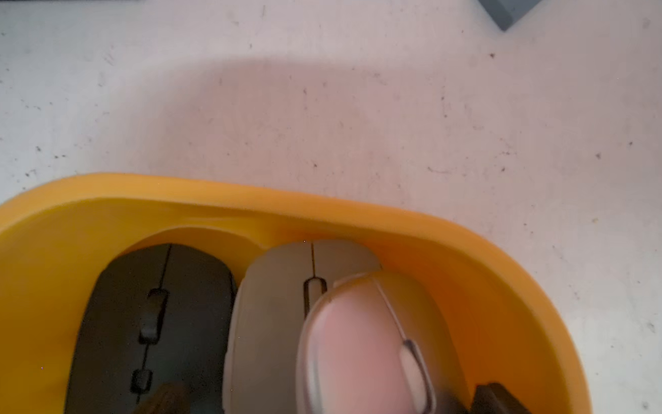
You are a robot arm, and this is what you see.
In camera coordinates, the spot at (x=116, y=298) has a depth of twelve centimetres.
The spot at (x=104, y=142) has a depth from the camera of fifteen centimetres.
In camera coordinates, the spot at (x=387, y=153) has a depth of fifteen centimetres.
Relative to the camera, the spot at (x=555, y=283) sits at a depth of fifteen centimetres.
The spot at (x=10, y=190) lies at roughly fifteen centimetres from the camera.
